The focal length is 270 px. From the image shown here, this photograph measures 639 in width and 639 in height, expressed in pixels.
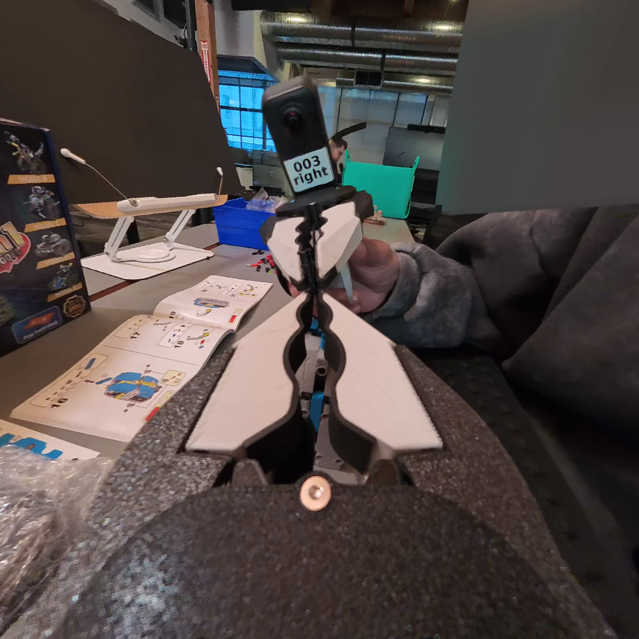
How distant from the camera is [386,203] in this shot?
1.53 meters

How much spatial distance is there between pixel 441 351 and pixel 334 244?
28.0 cm

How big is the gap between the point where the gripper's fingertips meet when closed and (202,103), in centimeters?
69.2

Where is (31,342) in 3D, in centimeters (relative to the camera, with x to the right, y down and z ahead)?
(-34.3, 2.8, 32.0)

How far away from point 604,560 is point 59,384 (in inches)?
17.98

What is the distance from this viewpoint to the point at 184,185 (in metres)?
0.54

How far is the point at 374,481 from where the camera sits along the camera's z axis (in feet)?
0.19

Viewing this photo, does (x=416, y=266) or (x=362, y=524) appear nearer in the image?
(x=362, y=524)

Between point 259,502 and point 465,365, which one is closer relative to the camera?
point 259,502

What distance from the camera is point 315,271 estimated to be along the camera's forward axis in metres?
0.14

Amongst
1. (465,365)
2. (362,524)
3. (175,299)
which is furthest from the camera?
(175,299)

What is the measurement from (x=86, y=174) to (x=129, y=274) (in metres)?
0.17

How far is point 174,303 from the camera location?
405mm

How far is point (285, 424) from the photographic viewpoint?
0.07 metres

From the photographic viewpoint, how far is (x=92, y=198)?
1.294 ft

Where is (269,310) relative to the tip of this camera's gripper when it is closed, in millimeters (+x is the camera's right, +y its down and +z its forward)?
(-84, 0, 297)

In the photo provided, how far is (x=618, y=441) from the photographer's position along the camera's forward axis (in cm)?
20.3

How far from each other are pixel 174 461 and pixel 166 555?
0.02m

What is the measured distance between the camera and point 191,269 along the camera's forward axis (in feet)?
1.87

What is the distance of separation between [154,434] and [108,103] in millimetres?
587

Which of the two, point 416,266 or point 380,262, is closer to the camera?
point 380,262

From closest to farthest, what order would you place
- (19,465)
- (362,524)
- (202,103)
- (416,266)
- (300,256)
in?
(362,524), (300,256), (19,465), (416,266), (202,103)

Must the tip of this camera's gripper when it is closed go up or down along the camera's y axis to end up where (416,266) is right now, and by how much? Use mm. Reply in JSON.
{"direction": "up", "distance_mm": 47}

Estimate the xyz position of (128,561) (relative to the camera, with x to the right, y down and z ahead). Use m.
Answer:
(-0.030, 0.039, 0.043)

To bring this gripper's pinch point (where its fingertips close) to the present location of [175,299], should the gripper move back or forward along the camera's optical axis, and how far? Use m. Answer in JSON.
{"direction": "forward", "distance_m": 0.264}

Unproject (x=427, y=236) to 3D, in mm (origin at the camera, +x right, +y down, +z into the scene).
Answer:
(652, -501, 1623)
